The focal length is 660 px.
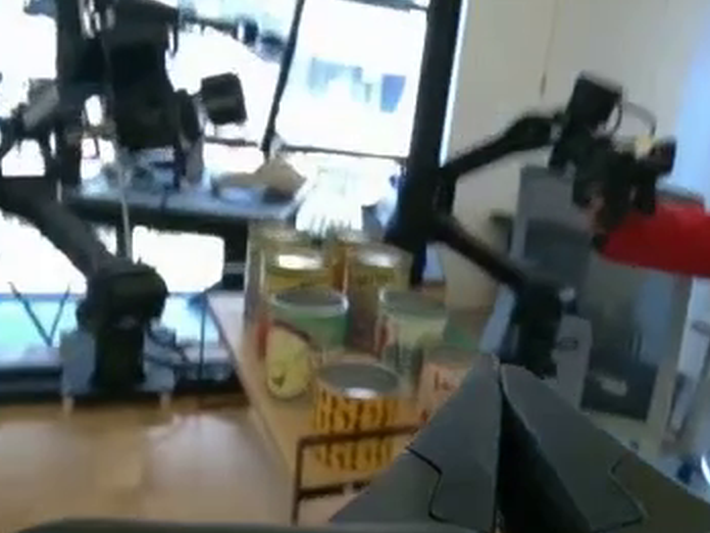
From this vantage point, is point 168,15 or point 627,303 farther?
point 627,303

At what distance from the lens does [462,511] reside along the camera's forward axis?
0.196 feet

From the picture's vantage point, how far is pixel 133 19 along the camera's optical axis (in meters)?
0.715

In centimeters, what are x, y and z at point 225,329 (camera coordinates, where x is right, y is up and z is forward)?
(-13.1, -6.6, 70.1)

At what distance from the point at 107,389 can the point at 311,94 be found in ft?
6.349

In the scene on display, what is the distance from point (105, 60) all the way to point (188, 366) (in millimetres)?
365

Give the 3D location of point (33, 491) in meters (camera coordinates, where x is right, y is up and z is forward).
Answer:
(-0.305, -0.216, 0.664)

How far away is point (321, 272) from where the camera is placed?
0.612m

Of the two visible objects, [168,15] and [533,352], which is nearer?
[168,15]

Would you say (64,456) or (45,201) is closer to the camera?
(64,456)

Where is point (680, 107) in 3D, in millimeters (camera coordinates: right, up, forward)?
(1308, 642, 2529)

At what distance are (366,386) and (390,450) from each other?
48 millimetres

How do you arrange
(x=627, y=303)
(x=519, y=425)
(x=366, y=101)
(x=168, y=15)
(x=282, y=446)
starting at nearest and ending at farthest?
1. (x=519, y=425)
2. (x=282, y=446)
3. (x=168, y=15)
4. (x=627, y=303)
5. (x=366, y=101)

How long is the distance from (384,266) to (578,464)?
1.902ft

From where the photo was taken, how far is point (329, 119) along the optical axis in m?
2.572

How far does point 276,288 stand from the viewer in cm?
59.5

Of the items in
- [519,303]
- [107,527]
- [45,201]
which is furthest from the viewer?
[519,303]

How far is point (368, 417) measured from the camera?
45.6 cm

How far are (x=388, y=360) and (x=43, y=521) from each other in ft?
1.129

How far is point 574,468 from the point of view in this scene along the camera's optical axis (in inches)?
2.66

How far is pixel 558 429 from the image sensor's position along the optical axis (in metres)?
0.078

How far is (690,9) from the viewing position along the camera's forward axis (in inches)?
95.16

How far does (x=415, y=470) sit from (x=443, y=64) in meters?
0.784
